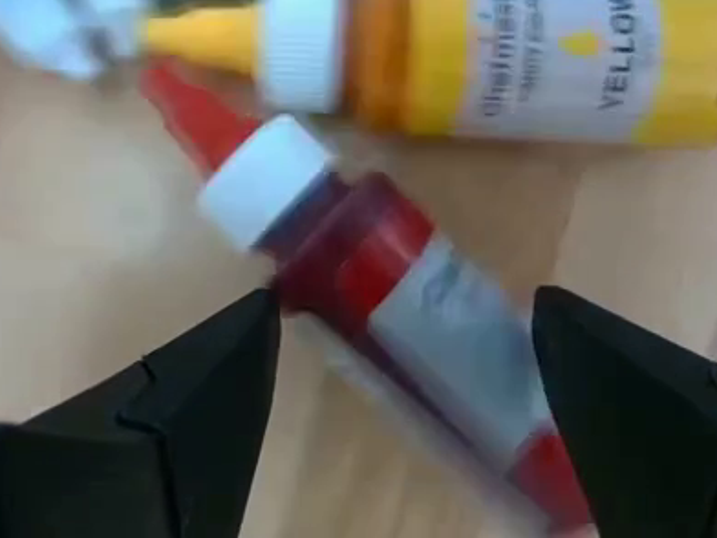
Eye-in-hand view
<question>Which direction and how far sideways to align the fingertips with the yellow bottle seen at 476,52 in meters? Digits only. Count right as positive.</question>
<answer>+0.01</answer>
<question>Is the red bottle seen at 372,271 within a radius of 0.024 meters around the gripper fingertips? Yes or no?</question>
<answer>yes</answer>
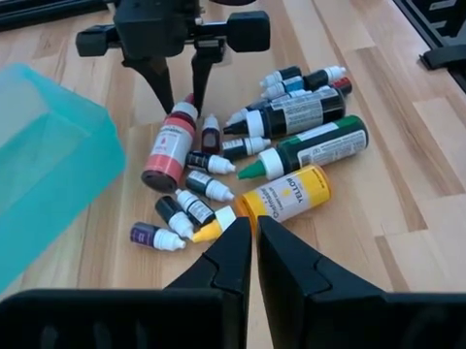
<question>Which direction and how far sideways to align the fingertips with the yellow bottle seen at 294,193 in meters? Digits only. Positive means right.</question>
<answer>+0.04</answer>
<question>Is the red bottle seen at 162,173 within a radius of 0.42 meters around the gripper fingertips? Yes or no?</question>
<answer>yes</answer>
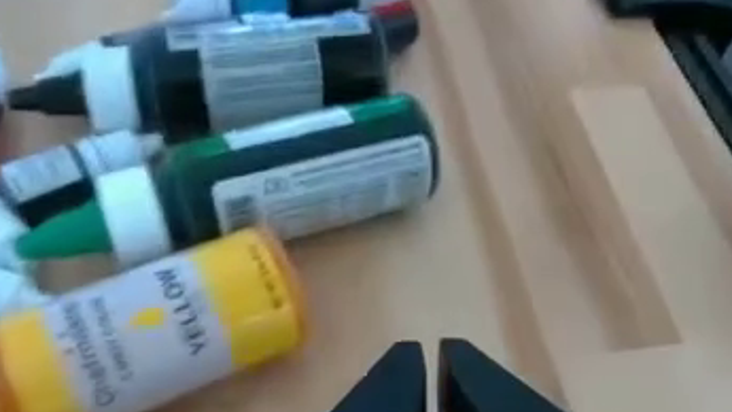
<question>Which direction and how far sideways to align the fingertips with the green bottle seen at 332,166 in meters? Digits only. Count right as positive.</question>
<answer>-0.02</answer>
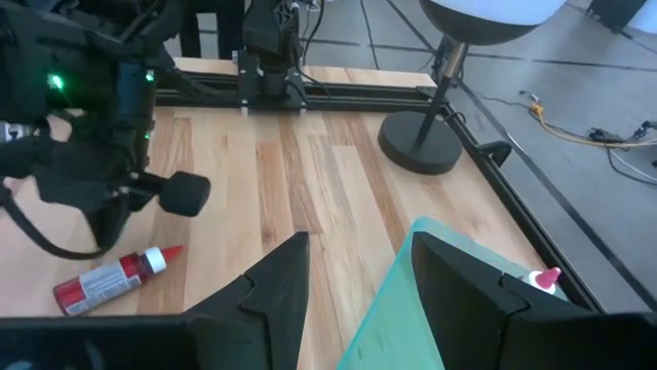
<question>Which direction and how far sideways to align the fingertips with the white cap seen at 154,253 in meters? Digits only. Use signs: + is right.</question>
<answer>-0.20</answer>
